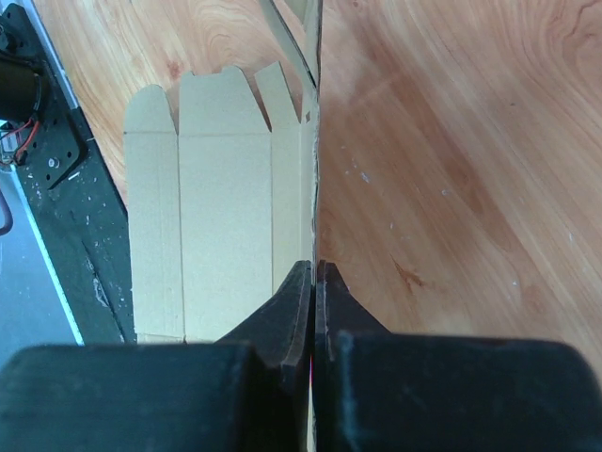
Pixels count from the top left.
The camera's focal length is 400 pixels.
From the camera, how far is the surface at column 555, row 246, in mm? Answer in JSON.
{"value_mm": 228}

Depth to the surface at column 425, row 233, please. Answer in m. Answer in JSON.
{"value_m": 0.261}

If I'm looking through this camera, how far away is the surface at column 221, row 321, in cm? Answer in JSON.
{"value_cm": 33.4}

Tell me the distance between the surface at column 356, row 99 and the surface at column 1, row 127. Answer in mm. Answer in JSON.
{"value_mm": 410}

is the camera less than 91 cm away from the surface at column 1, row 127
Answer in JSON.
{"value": true}

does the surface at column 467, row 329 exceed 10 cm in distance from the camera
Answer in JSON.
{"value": true}

